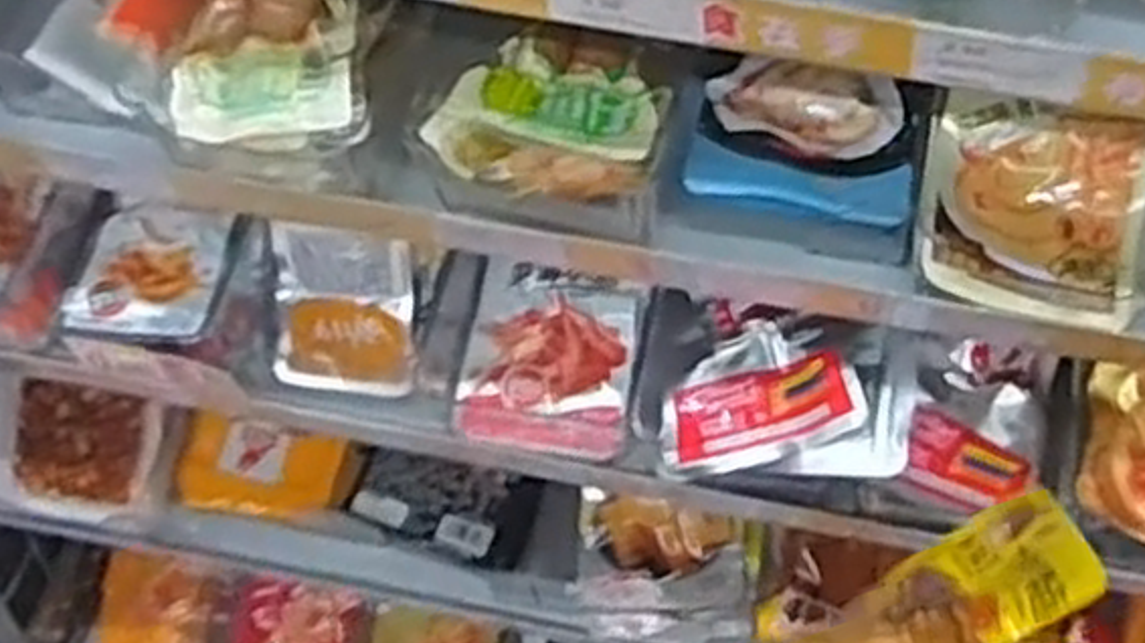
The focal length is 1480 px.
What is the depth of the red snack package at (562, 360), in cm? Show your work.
Endpoints: (560, 270), (530, 453)
True size ≈ 8.6 cm
Size in the image = √((560 - 530)² + (453 - 270)²) = 185 px
Distance from the camera = focal length × true size / size in the image = 1480 × 8.6 / 185 = 68.8 cm
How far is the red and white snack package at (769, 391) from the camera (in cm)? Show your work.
Endpoints: (660, 409), (872, 409)
True size ≈ 8.9 cm
Size in the image = 872 - 660 = 212 px
Distance from the camera = focal length × true size / size in the image = 1480 × 8.9 / 212 = 62.1 cm
